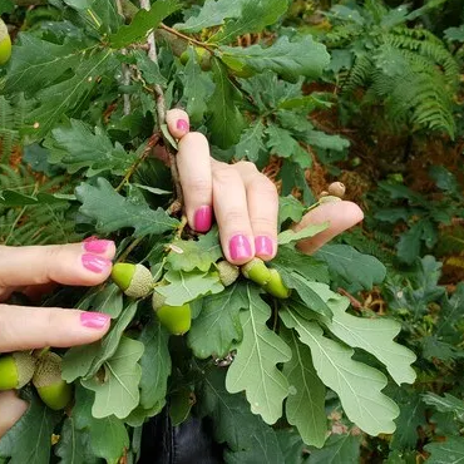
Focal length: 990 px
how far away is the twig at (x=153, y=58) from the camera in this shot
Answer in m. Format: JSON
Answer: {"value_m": 0.458}
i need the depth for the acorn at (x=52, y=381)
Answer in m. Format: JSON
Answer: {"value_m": 0.384}
